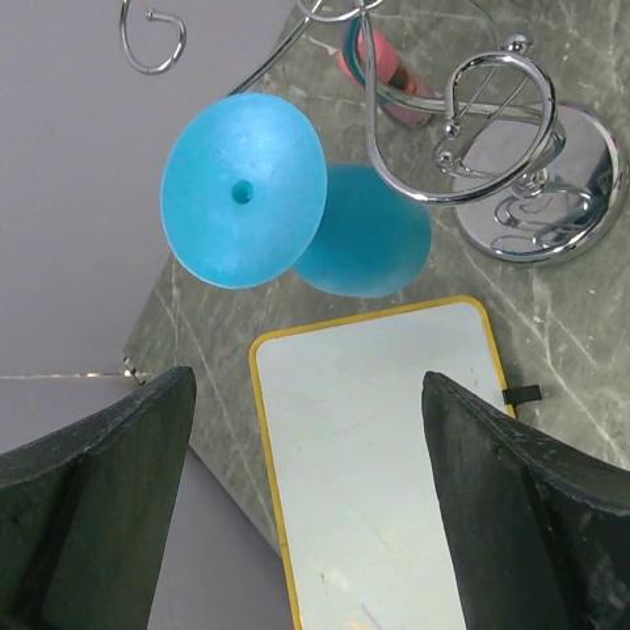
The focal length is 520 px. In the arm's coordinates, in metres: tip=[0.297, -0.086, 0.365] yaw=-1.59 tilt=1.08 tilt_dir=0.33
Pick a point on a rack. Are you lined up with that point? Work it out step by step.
Rack: pixel (540, 209)
Where the gripper would land if lowered vertically: (546, 377)
Error right in the image ≈ 0.006 m
Error up in the image ≈ 0.142 m
Image right, in the arm's axes = (cos(yaw), sin(yaw)) = (cos(-1.59), sin(-1.59)) = (-0.019, -1.000)
Image up, in the arm's axes = (-sin(yaw), cos(yaw)) = (1.000, -0.019)
Move = error right * image right + error up * image up = 0.006 * (-0.019, -1.000) + 0.142 * (1.000, -0.019) = (0.142, -0.009) m
New position = tip + move = (0.297, -0.086) + (0.142, -0.009) = (0.439, -0.095) m
Distance to move = sqrt(0.142^2 + (-0.009)^2) = 0.142 m
Lined up (within 0.02 m)? 0.142 >= 0.02, so no
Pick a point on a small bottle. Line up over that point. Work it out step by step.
Small bottle: pixel (394, 71)
Where the gripper would land if lowered vertically: (546, 377)
Error right in the image ≈ -0.090 m
Error up in the image ≈ 0.261 m
Image right, in the arm's axes = (cos(yaw), sin(yaw)) = (cos(-1.59), sin(-1.59)) = (-0.019, -1.000)
Image up, in the arm's axes = (-sin(yaw), cos(yaw)) = (1.000, -0.019)
Move = error right * image right + error up * image up = -0.090 * (-0.019, -1.000) + 0.261 * (1.000, -0.019) = (0.263, 0.085) m
New position = tip + move = (0.297, -0.086) + (0.263, 0.085) = (0.560, -0.001) m
Distance to move = sqrt(0.263^2 + 0.085^2) = 0.276 m
Lined up already (within 0.02 m)? 0.276 >= 0.02, so no
